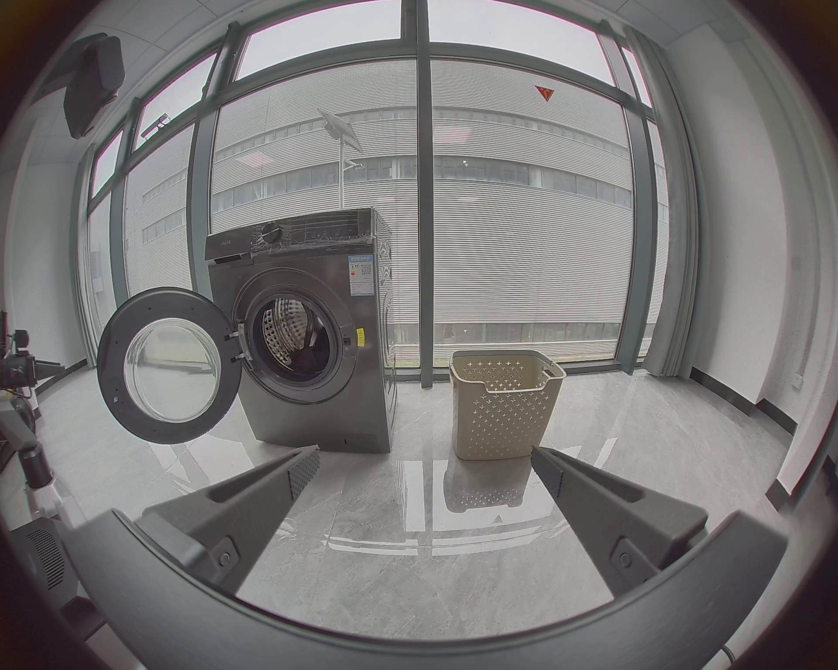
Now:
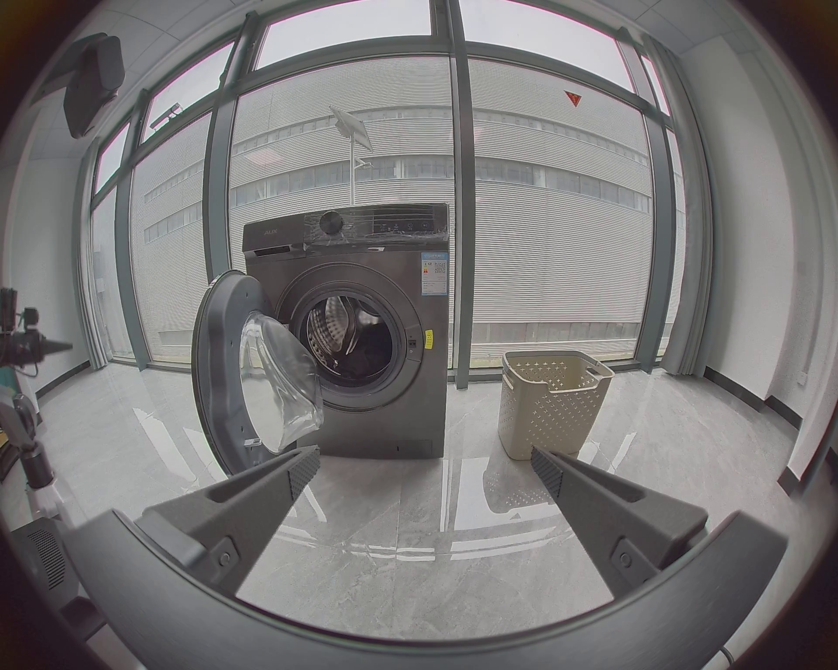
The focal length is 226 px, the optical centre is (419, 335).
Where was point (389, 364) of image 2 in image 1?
[328, 360]
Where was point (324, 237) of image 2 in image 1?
[266, 245]
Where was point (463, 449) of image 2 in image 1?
[413, 446]
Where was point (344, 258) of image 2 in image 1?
[283, 264]
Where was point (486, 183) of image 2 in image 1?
[448, 183]
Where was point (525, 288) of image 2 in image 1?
[491, 287]
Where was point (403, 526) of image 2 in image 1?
[340, 514]
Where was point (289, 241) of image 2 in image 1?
[240, 250]
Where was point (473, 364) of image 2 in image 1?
[438, 363]
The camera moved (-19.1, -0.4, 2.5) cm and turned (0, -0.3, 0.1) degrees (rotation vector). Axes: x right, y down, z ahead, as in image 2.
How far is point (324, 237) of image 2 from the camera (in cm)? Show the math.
Match in image 1: (266, 245)
Lens distortion: too large to triangulate
Depth ≈ 52.3 cm
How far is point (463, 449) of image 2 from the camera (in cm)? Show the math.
Match in image 1: (413, 446)
Lens distortion: too large to triangulate
Depth ≈ 82.3 cm
